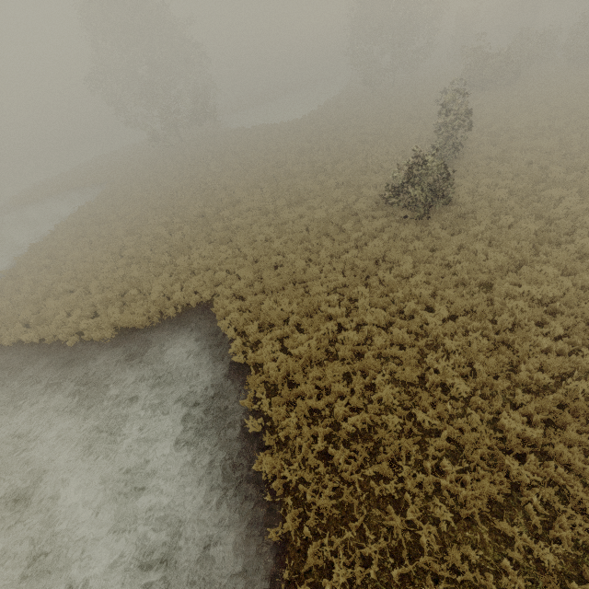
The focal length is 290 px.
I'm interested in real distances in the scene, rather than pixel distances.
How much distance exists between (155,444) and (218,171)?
83.4 feet

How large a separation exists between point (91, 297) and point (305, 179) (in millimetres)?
15704

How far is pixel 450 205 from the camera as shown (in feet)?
49.3

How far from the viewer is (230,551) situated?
644 centimetres

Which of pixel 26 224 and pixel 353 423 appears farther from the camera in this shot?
pixel 26 224

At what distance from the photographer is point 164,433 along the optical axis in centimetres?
901

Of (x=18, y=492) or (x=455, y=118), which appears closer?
(x=18, y=492)

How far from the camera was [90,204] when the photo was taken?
28141 millimetres

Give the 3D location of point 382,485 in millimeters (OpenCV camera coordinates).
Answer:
(1965, 4271, 6586)

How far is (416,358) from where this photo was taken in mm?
8875

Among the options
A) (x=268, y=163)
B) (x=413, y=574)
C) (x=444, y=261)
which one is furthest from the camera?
(x=268, y=163)

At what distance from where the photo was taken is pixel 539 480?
5754 mm

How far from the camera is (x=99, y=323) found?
513 inches

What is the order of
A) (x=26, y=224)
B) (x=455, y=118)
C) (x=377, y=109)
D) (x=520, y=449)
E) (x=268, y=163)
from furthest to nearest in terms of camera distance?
(x=377, y=109)
(x=26, y=224)
(x=268, y=163)
(x=455, y=118)
(x=520, y=449)

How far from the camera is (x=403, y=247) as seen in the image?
1291cm

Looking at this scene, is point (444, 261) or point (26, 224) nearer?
point (444, 261)

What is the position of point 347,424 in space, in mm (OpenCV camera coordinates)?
(1412, 3475, 7859)
